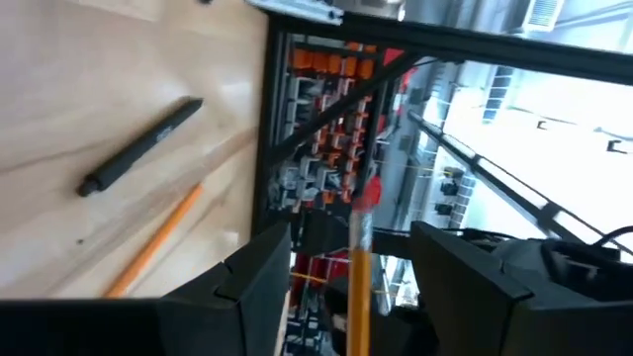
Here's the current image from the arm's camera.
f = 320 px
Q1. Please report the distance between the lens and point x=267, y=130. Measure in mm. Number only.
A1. 528

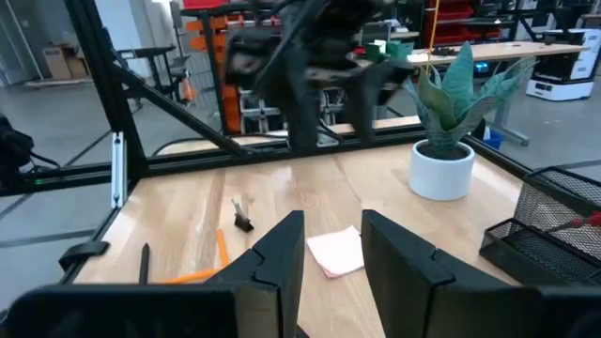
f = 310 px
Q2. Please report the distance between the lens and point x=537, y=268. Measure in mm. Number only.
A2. 326

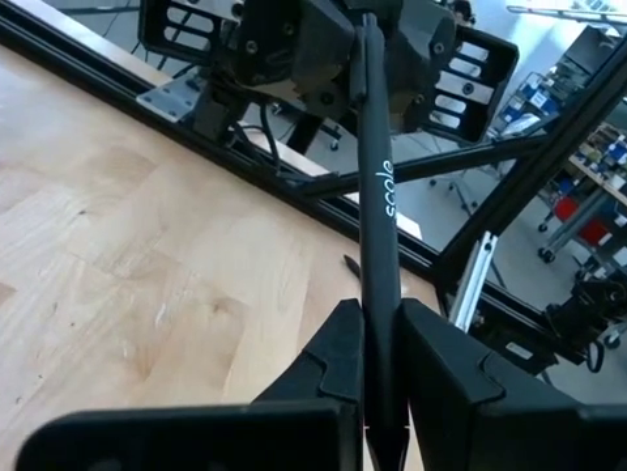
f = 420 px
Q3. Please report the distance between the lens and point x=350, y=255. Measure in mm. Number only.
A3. 515

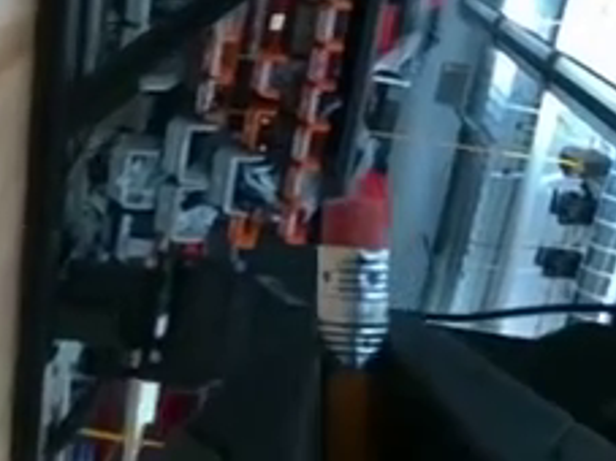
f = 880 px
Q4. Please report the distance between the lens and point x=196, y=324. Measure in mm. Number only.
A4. 559

